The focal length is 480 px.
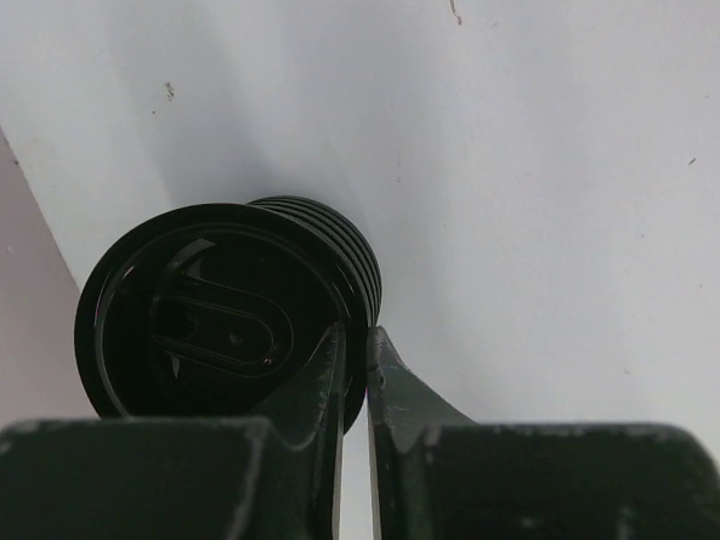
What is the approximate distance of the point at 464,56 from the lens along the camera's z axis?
0.663 ft

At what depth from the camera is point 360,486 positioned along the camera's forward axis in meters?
0.270

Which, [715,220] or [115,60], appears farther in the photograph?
[115,60]

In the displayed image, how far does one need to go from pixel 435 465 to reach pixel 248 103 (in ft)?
0.721

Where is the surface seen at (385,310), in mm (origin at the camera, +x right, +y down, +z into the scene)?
(13, 20, 238)

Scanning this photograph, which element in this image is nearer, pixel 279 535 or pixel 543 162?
pixel 279 535

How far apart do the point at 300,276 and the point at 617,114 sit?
0.490 ft

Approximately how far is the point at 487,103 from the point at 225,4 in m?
0.126

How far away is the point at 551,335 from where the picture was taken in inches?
8.89

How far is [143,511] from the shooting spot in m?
0.031

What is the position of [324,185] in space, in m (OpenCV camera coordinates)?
(-0.017, -0.040, 0.228)

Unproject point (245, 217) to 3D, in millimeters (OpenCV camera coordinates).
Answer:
(-34, -15, 141)

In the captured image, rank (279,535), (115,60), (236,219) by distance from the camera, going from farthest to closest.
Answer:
1. (115,60)
2. (236,219)
3. (279,535)

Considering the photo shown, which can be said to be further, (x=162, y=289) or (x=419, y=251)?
(x=419, y=251)

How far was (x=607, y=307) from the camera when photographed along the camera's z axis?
0.218m

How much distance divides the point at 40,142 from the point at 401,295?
0.207 m

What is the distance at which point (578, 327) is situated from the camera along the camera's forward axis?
0.222m

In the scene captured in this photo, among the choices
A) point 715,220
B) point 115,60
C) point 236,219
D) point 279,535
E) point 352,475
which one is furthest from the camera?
point 352,475

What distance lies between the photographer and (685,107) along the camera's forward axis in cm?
19.2

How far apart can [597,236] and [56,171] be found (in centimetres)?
27.6

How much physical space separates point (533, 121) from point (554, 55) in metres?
0.027

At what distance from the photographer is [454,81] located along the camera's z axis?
0.206 m

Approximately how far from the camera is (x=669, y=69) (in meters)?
0.189
